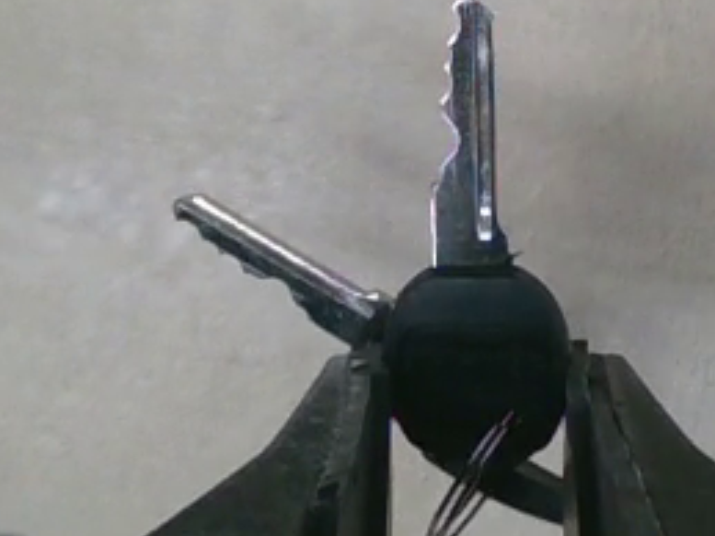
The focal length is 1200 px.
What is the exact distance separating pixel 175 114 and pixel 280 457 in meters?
0.099

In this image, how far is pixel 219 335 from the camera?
0.679 feet

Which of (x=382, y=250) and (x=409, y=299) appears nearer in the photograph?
(x=409, y=299)

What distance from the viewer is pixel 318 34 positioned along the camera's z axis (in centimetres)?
18.5

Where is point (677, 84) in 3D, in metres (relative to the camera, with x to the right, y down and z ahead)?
(0.048, -0.028, 0.176)

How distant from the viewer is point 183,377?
211 millimetres

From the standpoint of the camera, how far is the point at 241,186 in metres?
0.196

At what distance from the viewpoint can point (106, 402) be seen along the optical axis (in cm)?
21.6

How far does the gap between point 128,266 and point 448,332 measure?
82 millimetres

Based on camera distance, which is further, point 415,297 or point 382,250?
point 382,250

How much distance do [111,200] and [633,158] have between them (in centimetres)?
8.5

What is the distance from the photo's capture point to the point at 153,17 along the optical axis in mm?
189

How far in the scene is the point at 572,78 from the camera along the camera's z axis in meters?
0.179

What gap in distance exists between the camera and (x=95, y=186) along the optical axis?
0.202 meters

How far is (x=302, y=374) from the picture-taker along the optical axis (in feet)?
0.678

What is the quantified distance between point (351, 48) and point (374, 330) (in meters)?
0.055

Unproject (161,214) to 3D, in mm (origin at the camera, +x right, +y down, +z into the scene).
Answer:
(-31, -9, 201)

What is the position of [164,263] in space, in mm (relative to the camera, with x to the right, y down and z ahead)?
(-31, -1, 204)
